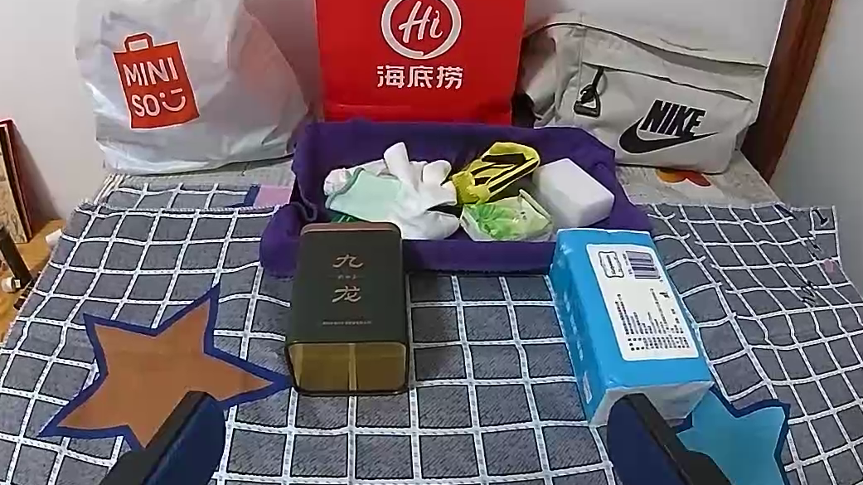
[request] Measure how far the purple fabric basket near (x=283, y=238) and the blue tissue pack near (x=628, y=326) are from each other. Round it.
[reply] about 28 centimetres
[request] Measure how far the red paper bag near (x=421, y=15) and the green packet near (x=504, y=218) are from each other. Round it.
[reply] about 24 centimetres
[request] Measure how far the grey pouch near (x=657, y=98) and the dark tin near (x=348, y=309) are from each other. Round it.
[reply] about 46 centimetres
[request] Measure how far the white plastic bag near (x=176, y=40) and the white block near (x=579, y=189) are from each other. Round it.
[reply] about 42 centimetres
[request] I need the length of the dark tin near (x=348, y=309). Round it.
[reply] about 13 centimetres
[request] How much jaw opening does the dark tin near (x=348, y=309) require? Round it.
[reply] about 8 centimetres
